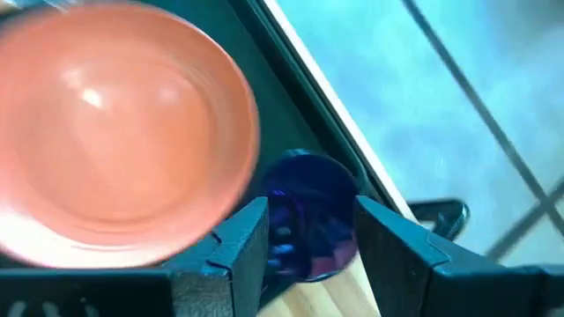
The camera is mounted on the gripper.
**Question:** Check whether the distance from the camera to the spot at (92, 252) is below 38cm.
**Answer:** yes

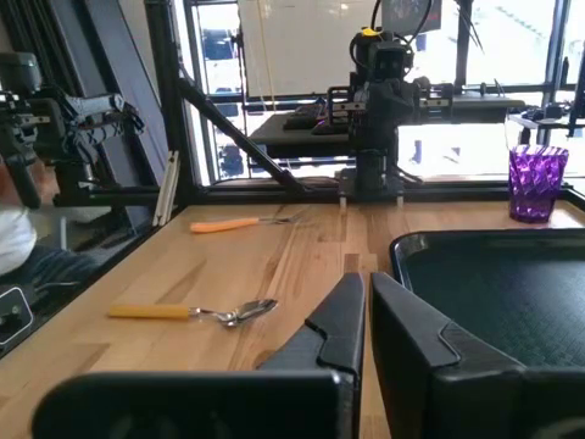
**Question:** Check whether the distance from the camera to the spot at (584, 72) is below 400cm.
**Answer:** yes

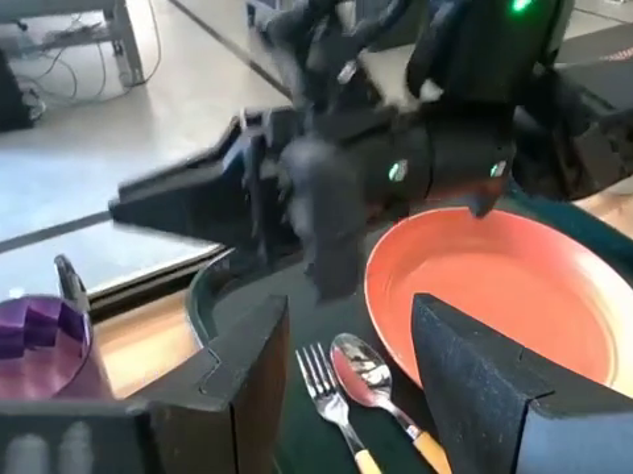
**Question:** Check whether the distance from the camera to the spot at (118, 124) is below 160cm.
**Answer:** no

